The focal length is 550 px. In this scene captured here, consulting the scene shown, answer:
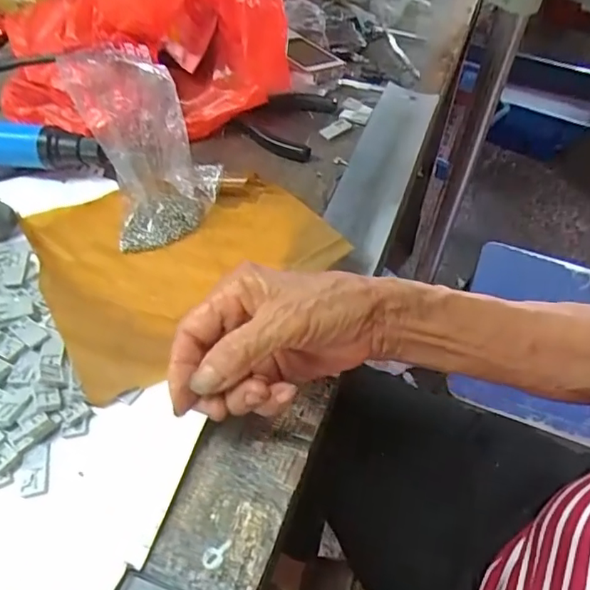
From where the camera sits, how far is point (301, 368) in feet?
0.998

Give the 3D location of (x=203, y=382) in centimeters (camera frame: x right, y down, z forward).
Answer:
(-4.5, 4.3, 27.2)

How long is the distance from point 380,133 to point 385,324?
284mm

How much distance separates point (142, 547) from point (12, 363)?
14.2cm

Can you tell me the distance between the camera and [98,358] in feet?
1.092

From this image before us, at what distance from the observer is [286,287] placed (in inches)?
11.00

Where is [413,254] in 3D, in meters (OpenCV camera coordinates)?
(0.299, -0.103, 1.393)

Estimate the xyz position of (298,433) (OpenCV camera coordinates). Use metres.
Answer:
(0.002, 0.081, 0.322)

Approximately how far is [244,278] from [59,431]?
0.136 m

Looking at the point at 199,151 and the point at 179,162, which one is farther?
the point at 199,151

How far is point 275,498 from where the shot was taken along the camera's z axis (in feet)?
0.974

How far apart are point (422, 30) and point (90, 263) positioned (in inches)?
19.98

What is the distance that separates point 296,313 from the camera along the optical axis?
0.868 feet

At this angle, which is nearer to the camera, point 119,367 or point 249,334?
point 249,334

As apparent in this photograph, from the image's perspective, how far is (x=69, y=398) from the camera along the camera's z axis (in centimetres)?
31.5

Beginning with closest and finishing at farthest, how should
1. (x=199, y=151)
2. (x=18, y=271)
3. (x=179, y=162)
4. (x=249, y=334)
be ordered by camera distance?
(x=249, y=334) < (x=18, y=271) < (x=179, y=162) < (x=199, y=151)

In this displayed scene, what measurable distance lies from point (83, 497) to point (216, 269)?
177mm

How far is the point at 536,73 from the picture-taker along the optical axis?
1741 mm

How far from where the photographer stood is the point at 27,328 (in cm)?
35.2

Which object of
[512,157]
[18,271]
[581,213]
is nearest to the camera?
[18,271]

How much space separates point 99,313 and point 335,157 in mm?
248

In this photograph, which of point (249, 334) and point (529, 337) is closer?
point (249, 334)

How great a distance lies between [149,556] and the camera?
27.6 centimetres
